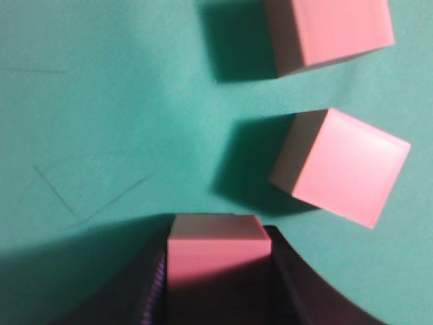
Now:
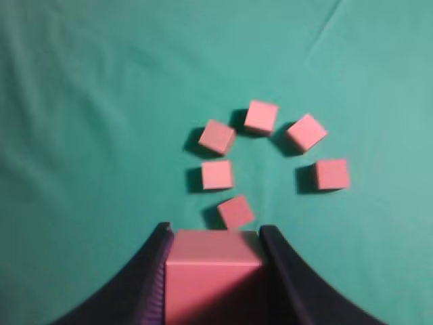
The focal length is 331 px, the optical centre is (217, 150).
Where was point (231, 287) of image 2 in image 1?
moved
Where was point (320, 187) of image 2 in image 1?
out of view
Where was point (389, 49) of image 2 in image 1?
out of view
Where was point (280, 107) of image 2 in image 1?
out of view
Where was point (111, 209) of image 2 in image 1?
out of view
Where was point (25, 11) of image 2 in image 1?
out of view
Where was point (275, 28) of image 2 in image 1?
out of view
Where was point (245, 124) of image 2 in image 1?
out of view
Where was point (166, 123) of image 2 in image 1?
out of view
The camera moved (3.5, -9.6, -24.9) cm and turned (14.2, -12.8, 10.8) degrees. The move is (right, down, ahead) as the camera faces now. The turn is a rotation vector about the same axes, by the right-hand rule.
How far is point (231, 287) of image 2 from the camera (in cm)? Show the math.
In image 1: it moved, so can't triangulate
Depth by eye ≈ 9.5 cm
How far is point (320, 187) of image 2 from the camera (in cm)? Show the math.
In image 1: out of view, so can't triangulate
Depth by eye ≈ 34.9 cm
